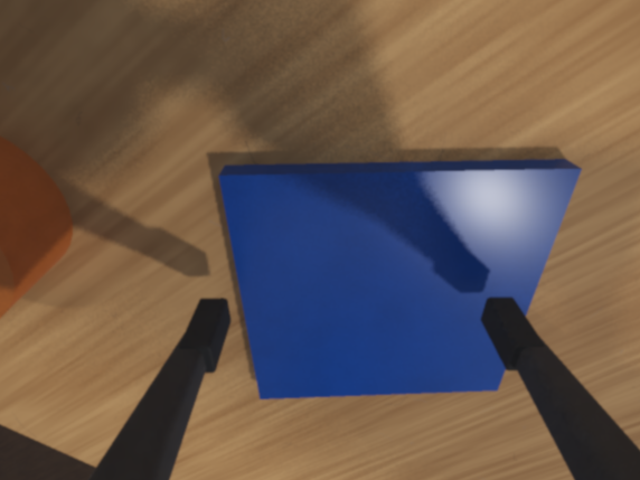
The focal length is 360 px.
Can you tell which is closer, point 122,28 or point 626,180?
point 122,28

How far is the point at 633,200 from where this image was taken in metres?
0.111

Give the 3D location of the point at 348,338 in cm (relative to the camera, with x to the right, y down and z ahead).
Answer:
(1.1, 3.6, 13.4)

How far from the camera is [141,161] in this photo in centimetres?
10.4

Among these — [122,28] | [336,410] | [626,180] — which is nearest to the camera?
[122,28]

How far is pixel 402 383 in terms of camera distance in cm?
14.8

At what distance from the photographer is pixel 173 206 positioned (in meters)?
0.112

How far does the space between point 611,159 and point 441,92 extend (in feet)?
0.189

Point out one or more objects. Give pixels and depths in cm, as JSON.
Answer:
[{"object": "tile", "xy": [386, 269], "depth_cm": 11.6}]

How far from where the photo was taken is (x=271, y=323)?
5.08 inches

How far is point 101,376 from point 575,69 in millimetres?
198

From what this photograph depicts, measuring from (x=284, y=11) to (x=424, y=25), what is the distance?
1.32 inches

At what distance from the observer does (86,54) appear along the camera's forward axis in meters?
0.089

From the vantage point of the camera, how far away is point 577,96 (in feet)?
0.307

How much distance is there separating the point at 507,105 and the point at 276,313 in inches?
3.76

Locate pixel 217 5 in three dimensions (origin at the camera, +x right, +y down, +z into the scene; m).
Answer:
(-0.024, -0.054, 0.083)

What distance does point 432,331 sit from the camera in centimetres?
13.2

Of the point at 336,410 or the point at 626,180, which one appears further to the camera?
the point at 336,410
